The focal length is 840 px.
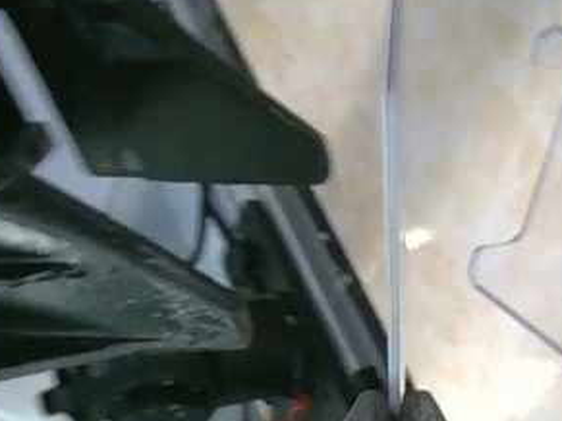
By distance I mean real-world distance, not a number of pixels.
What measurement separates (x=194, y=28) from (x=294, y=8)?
156mm

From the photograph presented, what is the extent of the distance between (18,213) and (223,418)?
1.655 ft

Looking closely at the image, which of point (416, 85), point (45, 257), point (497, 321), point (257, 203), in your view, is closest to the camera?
point (45, 257)

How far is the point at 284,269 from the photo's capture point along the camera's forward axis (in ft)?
1.742

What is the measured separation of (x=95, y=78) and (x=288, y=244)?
0.315 metres

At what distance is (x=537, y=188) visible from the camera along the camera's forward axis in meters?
0.346

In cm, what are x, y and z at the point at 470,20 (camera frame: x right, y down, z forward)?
(8.6, -8.6, 38.0)

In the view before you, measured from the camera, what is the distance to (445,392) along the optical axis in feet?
1.348

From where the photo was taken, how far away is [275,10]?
1.778ft

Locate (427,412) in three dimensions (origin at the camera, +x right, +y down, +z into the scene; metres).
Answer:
(0.023, 0.031, 0.126)

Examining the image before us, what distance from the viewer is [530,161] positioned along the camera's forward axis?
35.0cm

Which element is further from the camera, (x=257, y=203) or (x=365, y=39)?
(x=257, y=203)

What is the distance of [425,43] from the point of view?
1.343 ft

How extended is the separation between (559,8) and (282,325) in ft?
0.851

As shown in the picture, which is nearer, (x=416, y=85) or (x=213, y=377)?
(x=416, y=85)

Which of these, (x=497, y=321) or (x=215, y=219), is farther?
(x=215, y=219)

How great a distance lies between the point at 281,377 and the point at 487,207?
7.48 inches

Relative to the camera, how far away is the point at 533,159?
0.348 metres

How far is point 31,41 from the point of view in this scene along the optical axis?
0.224m

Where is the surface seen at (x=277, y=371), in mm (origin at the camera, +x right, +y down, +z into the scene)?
(-2, 97, 503)

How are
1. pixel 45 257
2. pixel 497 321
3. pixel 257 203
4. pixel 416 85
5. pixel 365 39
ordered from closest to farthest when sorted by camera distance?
pixel 45 257 < pixel 497 321 < pixel 416 85 < pixel 365 39 < pixel 257 203

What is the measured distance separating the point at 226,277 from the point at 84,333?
1.338 ft

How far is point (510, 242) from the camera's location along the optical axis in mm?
363
